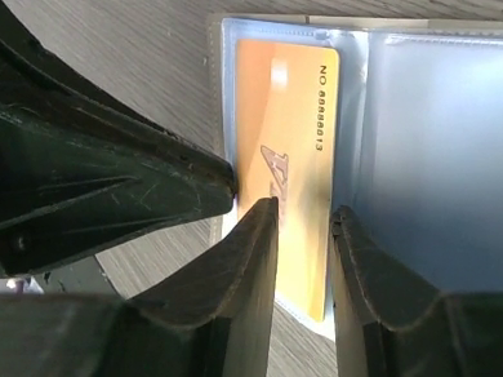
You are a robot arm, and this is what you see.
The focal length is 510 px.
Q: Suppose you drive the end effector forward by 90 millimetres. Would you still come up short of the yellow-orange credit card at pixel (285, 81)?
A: No.
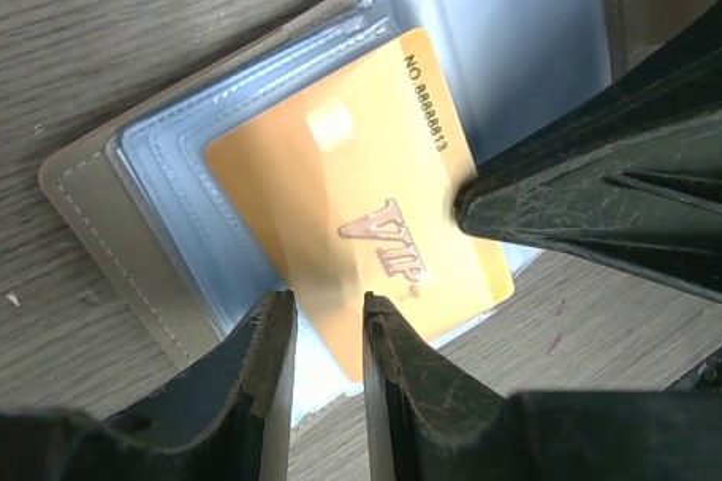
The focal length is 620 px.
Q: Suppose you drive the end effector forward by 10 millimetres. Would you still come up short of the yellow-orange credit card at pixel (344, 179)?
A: Yes.
